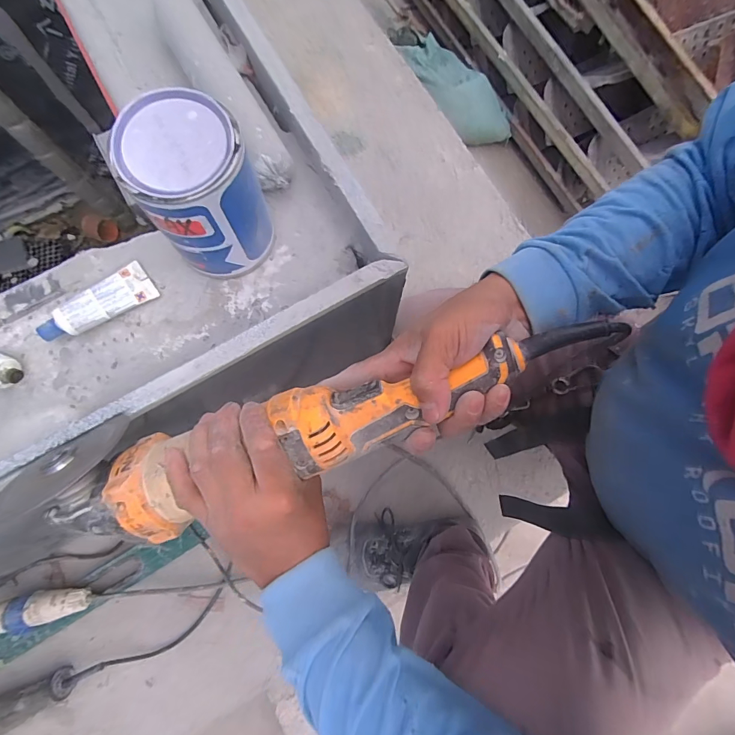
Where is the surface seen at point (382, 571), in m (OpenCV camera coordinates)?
(0.026, 0.348, 0.658)

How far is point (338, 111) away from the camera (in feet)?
3.017

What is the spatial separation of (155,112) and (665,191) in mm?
393

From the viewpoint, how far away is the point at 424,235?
34.26 inches

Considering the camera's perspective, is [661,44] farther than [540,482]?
Yes

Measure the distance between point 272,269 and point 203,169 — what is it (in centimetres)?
12.6

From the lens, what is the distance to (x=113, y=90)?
0.465 metres

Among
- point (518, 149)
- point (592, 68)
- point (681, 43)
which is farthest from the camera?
point (518, 149)

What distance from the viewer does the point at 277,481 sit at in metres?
0.248

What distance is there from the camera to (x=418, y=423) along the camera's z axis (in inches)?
10.53

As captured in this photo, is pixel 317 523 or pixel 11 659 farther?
pixel 11 659

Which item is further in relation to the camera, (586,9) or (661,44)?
(586,9)

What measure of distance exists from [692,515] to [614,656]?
0.149 m

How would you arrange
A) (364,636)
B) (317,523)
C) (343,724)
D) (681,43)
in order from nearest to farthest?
1. (343,724)
2. (364,636)
3. (317,523)
4. (681,43)

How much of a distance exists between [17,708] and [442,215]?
120.8cm

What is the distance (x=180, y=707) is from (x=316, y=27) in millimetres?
1488

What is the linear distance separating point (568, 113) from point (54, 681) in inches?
86.53

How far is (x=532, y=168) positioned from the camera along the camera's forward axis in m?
1.703

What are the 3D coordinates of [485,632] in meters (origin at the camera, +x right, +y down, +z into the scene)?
(0.103, 0.232, 0.338)

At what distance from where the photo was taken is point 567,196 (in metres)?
1.685

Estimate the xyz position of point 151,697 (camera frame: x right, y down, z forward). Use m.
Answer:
(-0.391, 0.595, 0.696)

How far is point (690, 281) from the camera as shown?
0.951ft

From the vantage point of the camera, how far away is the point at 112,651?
0.705 meters
